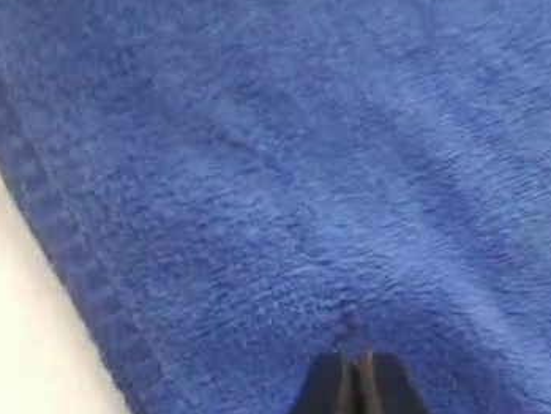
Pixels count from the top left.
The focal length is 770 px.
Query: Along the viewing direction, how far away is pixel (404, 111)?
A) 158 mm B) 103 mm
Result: A
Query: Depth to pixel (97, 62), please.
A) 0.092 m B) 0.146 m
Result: B
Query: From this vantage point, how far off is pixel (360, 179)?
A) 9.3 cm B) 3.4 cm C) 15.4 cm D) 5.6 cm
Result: C
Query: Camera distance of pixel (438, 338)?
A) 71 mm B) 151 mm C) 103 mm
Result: B
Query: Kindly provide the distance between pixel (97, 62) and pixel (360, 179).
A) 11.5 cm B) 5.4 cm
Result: B
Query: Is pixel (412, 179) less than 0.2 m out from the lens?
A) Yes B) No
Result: A
